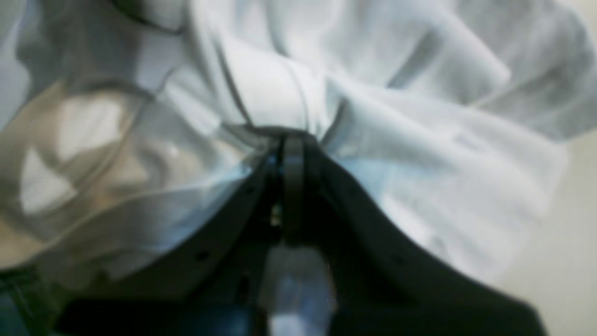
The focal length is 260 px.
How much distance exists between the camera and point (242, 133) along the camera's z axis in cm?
11.6

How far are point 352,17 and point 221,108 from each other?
0.069 metres

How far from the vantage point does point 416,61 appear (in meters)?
0.113

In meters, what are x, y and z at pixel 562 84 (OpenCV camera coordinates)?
(0.116, -0.037, 0.111)

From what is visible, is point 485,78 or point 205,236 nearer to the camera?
point 205,236

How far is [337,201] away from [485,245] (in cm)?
9.3

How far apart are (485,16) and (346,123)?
7.9 cm

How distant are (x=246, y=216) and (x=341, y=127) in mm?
61

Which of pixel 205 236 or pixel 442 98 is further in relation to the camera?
pixel 442 98

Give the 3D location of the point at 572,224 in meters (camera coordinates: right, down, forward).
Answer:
(0.147, 0.030, 0.135)

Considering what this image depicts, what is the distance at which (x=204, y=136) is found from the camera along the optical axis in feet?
0.376

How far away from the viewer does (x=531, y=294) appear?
14.0cm

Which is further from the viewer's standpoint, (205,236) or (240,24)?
(240,24)

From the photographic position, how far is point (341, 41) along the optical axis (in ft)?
0.367

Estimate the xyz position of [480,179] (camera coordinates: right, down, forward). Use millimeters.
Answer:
(82, 5, 116)

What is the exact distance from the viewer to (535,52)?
0.365ft

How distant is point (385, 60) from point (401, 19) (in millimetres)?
17

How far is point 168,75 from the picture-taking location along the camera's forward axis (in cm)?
11.2

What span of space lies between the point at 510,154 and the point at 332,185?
93 mm

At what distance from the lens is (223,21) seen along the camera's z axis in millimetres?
108

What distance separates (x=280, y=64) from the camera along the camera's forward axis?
0.111 meters
